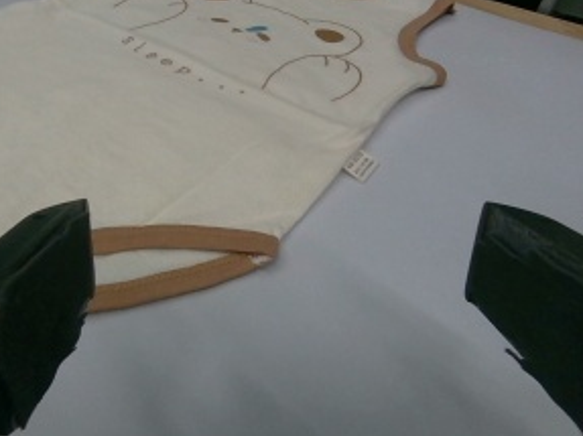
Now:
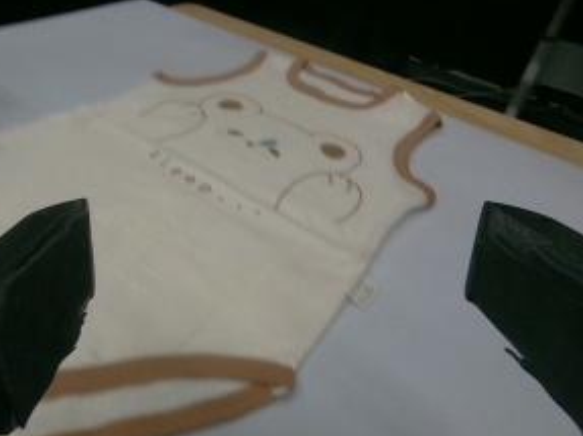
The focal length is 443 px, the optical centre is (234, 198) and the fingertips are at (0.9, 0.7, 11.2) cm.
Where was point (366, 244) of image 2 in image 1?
[365, 118]
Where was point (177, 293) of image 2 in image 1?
[146, 167]
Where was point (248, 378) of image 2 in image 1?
[224, 248]
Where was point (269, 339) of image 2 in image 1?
[250, 210]
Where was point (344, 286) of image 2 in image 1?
[339, 158]
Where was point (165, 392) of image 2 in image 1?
[126, 262]
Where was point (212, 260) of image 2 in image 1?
[187, 136]
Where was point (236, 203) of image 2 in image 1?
[218, 84]
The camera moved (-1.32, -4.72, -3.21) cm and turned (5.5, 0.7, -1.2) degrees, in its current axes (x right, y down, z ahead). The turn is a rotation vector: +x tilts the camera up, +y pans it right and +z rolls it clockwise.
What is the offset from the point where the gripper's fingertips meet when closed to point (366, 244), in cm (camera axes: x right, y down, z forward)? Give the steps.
Same point in image 1: (365, 118)
Lens distortion: small
Without the rotation = (365, 118) rotated by (-5.5, -0.7, 1.2) degrees = (359, 164)
Shift in y = 164 − 244 = -80 px
Pixels from centre = 164 − 198 = -34 px
Depth = (focal length × move down − pixels from centre × move ahead) ÷ shift = (443 × (-4.72) − (-34) × (-3.21)) ÷ (-80) = (-2090.96 − 109.14) ÷ (-80) = -2200.1 ÷ (-80) = 27.5 cm
Right of the camera = (x − centre x) × depth ÷ focal length = (366 − 234) × 27.5 ÷ 443 = 8.2 cm
Down from the camera = (y − centre y) × depth ÷ focal length = (244 − 198) × 27.5 ÷ 443 = 2.9 cm
From the fingertips = (right, down, depth) − fingertips = (8.2, 2.9, 27.5) − (0.9, 0.7, 11.2) = (7.3, 2.2, 16.3) cm
Between the fingers? no
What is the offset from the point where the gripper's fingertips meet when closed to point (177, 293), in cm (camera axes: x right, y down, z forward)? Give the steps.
Same point in image 1: (146, 167)
Lens distortion: small
Without the rotation = (146, 167) rotated by (-5.5, -0.7, 1.2) degrees = (141, 208)
Shift in y = 208 − 293 = -85 px
Pixels from centre = 208 − 198 = 10 px
Depth = (focal length × move down − pixels from centre × move ahead) ÷ shift = (443 × (-4.72) − 10 × (-3.21)) ÷ (-85) = (-2090.96 − (-32.1)) ÷ (-85) = -2058.86 ÷ (-85) = 24.2 cm
Right of the camera = (x − centre x) × depth ÷ focal length = (177 − 234) × 24.2 ÷ 443 = -3.1 cm
Down from the camera = (y − centre y) × depth ÷ focal length = (293 − 198) × 24.2 ÷ 443 = 5.2 cm
From the fingertips = (right, down, depth) − fingertips = (-3.1, 5.2, 24.2) − (0.9, 0.7, 11.2) = (-4.0, 4.5, 13.0) cm
Between the fingers? no
